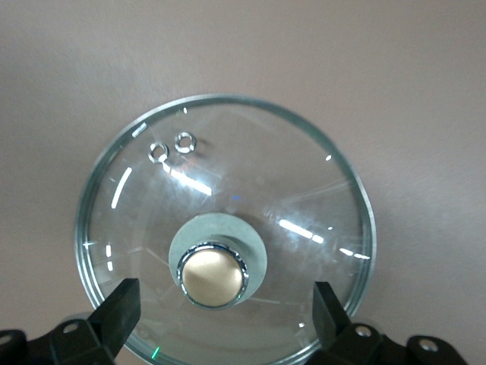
<question>How much space is there between your fingertips and the lid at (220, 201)? In inches, please. Return JSON.</question>
<answer>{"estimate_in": 3.4}</answer>
